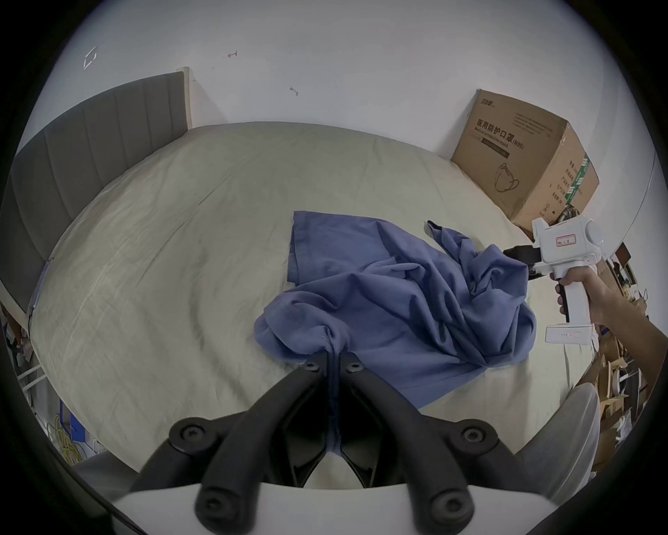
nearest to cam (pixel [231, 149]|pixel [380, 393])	Pixel [380, 393].
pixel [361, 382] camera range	2.9 inches.
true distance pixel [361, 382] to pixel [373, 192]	15.2 inches.
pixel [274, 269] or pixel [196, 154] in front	Pixel [274, 269].
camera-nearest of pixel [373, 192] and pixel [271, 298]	Pixel [271, 298].
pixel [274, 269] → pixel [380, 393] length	7.6 inches.
